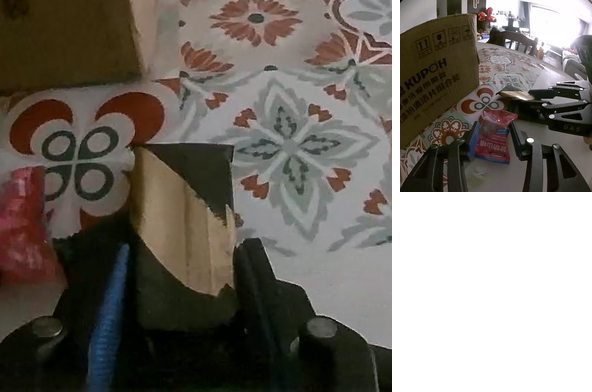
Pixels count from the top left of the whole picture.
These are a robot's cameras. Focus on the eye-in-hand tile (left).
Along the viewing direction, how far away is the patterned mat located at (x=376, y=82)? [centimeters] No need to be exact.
Around 18 cm.
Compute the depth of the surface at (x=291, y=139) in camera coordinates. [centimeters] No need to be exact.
Around 17 cm.
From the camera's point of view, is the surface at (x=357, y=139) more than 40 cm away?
No.
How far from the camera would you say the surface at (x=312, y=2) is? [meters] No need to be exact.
Around 0.23 m.
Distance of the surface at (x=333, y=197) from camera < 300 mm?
Yes.
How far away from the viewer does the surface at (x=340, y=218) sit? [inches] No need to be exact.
Around 6 in.
